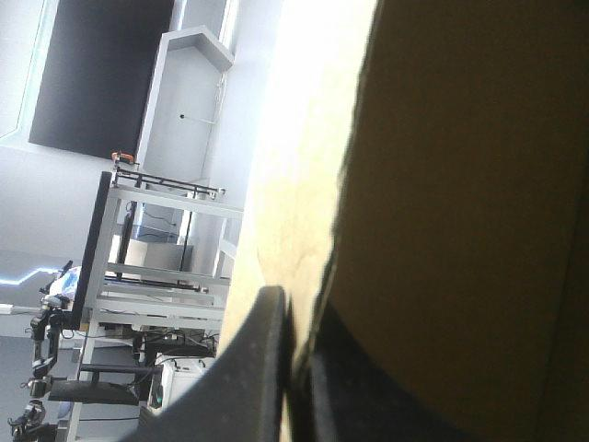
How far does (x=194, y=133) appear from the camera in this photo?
20.034 ft

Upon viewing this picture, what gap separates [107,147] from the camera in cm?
534.5

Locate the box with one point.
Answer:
[460, 185]

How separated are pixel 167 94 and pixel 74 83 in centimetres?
114.4

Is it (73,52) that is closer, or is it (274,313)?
(274,313)

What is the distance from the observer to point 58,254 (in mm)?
5132

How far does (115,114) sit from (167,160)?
0.86 meters

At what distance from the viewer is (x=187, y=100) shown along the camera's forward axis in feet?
19.93

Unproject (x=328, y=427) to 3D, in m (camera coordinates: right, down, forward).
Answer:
(0.005, 0.030, 0.061)

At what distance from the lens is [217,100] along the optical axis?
6.24m

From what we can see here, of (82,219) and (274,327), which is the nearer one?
(274,327)

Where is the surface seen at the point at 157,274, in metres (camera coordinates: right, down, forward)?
(-1.435, 0.825, 4.925)

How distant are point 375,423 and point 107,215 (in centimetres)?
279.0

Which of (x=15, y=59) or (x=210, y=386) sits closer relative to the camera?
(x=210, y=386)

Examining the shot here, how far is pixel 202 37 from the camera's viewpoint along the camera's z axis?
19.732 ft

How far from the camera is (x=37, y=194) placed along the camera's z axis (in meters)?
5.06

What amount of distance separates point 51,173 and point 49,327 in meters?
3.02

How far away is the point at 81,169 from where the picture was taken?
5243mm
